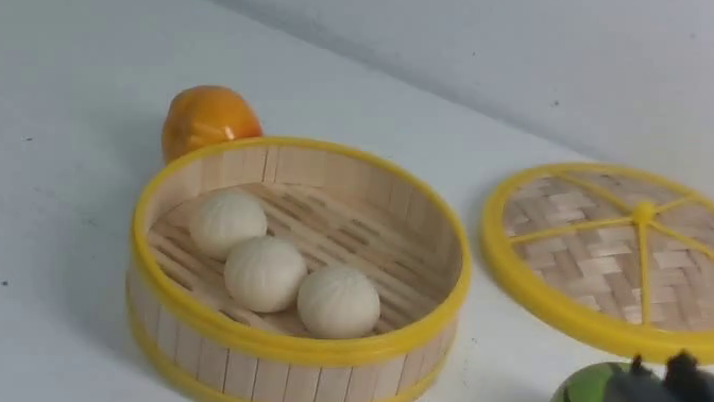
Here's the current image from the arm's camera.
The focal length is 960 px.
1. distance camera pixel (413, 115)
92cm
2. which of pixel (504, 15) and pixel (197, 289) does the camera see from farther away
pixel (504, 15)
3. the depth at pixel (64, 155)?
81cm
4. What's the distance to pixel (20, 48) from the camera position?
97cm
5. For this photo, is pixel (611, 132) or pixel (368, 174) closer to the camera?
pixel (368, 174)
